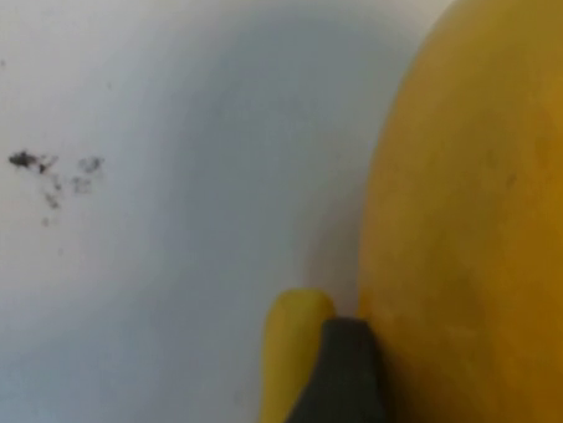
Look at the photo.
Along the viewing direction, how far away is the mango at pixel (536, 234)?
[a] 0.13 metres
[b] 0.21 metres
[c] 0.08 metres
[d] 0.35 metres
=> c
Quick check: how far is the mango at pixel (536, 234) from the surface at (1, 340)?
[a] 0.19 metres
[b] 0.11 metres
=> b
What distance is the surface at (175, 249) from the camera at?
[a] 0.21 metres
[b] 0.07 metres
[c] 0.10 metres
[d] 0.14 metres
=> d
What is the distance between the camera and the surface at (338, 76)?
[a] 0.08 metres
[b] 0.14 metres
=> b
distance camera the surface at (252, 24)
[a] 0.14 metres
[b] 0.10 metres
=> a
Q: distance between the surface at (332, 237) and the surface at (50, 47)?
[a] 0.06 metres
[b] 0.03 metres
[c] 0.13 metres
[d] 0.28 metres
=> a
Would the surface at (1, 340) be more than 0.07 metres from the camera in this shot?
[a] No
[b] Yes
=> b
